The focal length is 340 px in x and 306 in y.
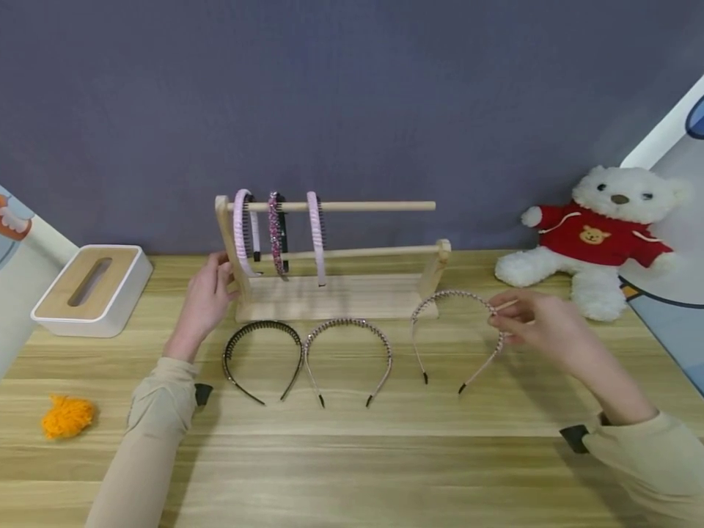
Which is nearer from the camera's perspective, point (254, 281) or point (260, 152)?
point (260, 152)

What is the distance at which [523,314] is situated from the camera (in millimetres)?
471

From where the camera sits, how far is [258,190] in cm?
49.3

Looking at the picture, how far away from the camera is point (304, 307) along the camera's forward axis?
0.57 m

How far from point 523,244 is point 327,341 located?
44.1 centimetres

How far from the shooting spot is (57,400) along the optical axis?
0.41m

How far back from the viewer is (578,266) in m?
0.65

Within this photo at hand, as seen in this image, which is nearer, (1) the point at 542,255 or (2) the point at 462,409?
(2) the point at 462,409

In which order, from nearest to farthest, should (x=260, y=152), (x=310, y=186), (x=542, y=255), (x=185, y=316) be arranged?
(x=185, y=316) < (x=260, y=152) < (x=310, y=186) < (x=542, y=255)

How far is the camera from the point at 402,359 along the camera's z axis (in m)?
0.53

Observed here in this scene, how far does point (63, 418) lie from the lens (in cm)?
39.0

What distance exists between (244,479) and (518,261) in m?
0.56

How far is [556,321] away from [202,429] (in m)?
0.45

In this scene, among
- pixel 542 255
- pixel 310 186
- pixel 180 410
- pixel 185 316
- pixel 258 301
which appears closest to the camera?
pixel 180 410

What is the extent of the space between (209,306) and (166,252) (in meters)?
0.30

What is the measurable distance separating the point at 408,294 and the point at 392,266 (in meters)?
0.07

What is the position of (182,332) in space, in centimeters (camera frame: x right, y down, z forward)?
(-20.3, 9.2, 38.8)

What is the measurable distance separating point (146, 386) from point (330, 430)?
241mm

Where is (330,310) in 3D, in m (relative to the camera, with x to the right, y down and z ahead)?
(-0.037, 0.087, 0.573)

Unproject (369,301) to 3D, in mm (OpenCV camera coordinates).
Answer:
(29, 71, 594)

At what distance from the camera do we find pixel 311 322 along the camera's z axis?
1.821ft

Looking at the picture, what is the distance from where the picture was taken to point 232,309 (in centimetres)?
55.6

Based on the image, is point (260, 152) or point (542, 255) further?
point (542, 255)
